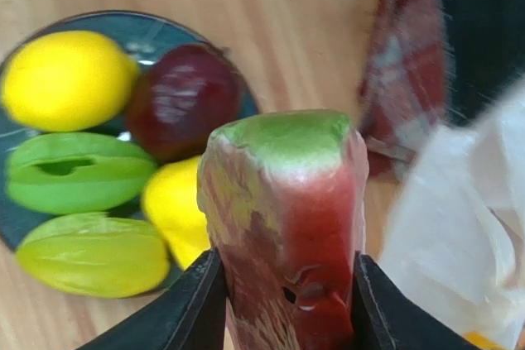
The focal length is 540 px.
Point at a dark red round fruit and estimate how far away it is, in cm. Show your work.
Location: (185, 103)
Opposite edges: (140, 145), (225, 58)
Size in pixels = √((225 − 140)² + (145 − 58)²) = 122 px
Actual size ≈ 8.4 cm
Distance from the camera = focal length × actual size ÷ size in pixels = 540 × 8.4 ÷ 122 = 37.2 cm
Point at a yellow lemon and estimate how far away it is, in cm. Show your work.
Location: (70, 74)
Opposite edges: (0, 81), (135, 81)
Size in pixels = 135 − 0 = 135 px
Actual size ≈ 8.5 cm
Distance from the camera = focal length × actual size ÷ size in pixels = 540 × 8.5 ÷ 135 = 34.0 cm
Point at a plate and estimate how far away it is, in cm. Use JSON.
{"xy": [144, 33], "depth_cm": 40.2}
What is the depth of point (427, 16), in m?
0.45
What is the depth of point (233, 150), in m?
0.12
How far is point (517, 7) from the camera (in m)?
0.20
